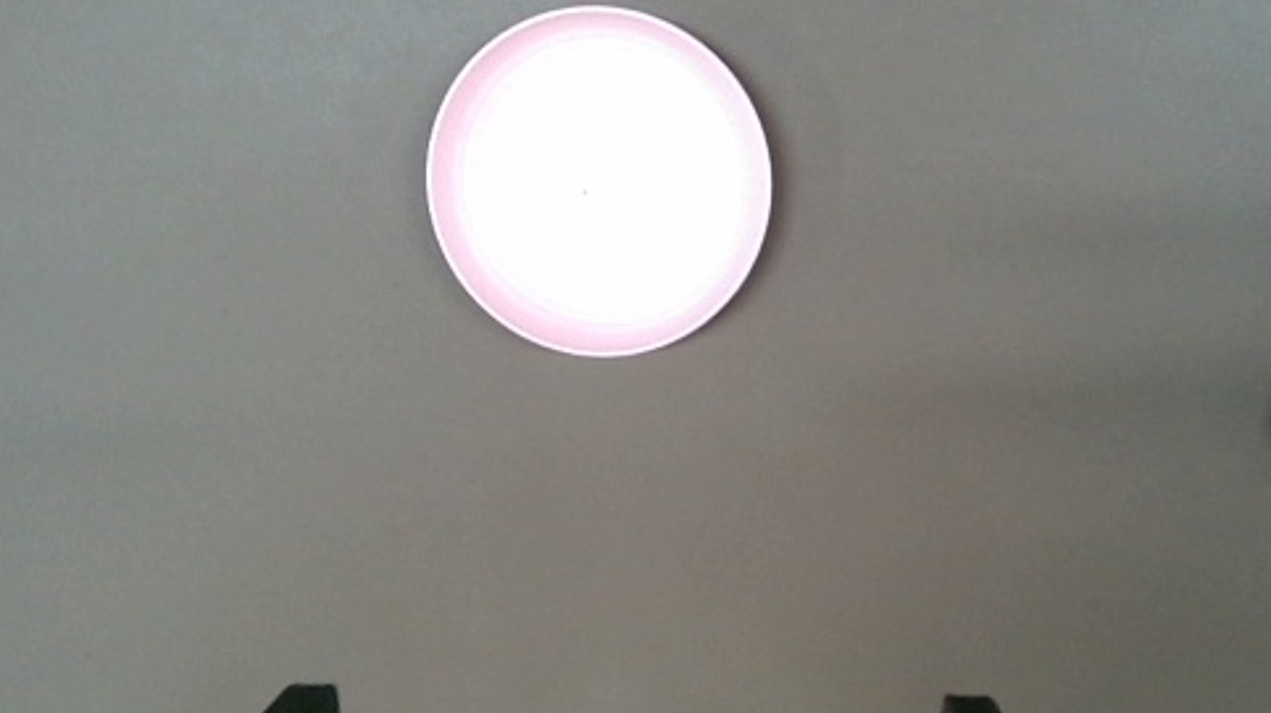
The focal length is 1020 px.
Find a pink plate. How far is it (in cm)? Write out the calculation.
Position in the image: (601, 174)
Endpoints: (443, 103), (754, 259)
Size in pixels = √((754 - 443)² + (259 - 103)²) = 348 px
Actual size ≈ 19.6 cm
Distance from the camera = focal length · actual size / size in pixels = 1020 · 19.6 / 348 = 57.4 cm
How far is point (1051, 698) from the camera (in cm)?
67.6
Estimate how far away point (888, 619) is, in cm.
66.8
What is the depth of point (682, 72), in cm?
57.5
